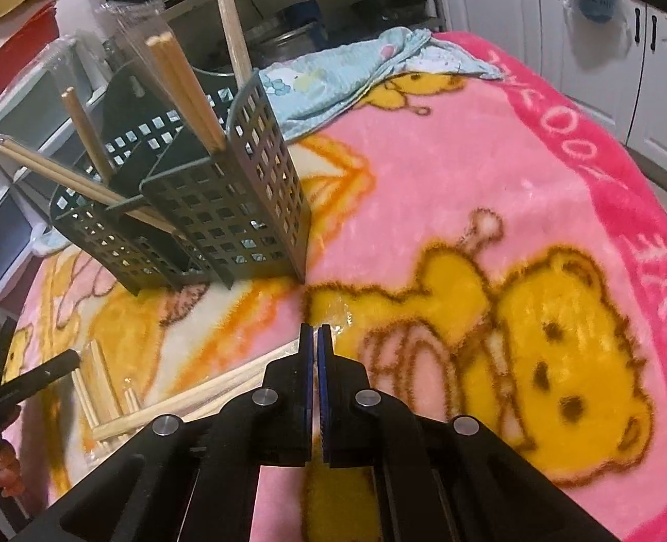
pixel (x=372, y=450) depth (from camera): 69 mm
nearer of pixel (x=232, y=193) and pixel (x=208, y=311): pixel (x=232, y=193)
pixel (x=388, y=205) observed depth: 229 mm
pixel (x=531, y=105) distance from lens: 251 mm
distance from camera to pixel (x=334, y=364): 98 mm
